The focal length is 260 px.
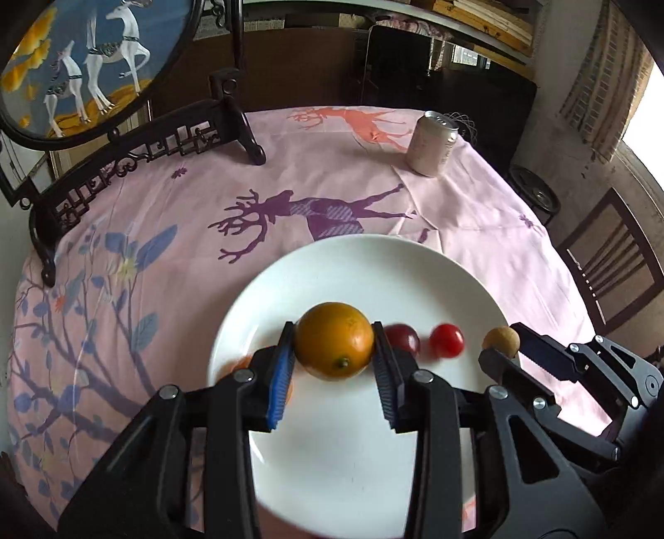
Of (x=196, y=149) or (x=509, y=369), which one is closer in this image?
(x=509, y=369)

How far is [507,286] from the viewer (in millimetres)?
252

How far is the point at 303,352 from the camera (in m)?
0.100

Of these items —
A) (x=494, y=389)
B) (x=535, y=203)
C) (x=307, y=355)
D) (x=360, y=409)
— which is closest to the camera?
(x=494, y=389)

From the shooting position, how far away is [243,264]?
0.232 m

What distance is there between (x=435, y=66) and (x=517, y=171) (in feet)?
5.146

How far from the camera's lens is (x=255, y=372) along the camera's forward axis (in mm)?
80

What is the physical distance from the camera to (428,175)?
0.349 metres

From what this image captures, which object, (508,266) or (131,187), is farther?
(131,187)

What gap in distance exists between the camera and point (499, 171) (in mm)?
1188

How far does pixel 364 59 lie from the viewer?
2.380 feet

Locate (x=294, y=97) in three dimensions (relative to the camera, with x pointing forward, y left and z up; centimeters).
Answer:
(84.4, 14.8, 65.1)

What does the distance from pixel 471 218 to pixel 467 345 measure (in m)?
0.173

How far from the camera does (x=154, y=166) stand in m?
0.317

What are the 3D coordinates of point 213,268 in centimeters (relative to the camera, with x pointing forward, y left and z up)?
(22.6, 11.4, -0.5)

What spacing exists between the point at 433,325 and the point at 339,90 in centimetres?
98.0

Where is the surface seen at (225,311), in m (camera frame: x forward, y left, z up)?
(0.204, 0.092, -0.042)

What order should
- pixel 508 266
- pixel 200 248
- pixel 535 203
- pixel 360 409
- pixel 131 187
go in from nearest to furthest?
pixel 360 409 → pixel 200 248 → pixel 508 266 → pixel 131 187 → pixel 535 203

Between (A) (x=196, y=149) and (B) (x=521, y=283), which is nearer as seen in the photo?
(B) (x=521, y=283)

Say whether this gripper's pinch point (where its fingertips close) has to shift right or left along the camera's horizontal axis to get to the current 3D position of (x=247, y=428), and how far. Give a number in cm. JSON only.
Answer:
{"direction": "left", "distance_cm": 2.6}

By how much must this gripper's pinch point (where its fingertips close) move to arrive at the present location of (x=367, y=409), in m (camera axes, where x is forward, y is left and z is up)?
(0.042, -0.027, -0.077)

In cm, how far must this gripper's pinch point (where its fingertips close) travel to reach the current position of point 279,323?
7.8

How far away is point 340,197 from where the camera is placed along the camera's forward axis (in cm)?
30.0

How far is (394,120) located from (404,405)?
0.527 m

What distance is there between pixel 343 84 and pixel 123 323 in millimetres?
1035

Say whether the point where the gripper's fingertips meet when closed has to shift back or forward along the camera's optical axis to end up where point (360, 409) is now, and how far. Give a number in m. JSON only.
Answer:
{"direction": "forward", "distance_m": 0.041}

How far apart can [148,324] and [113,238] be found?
0.472ft
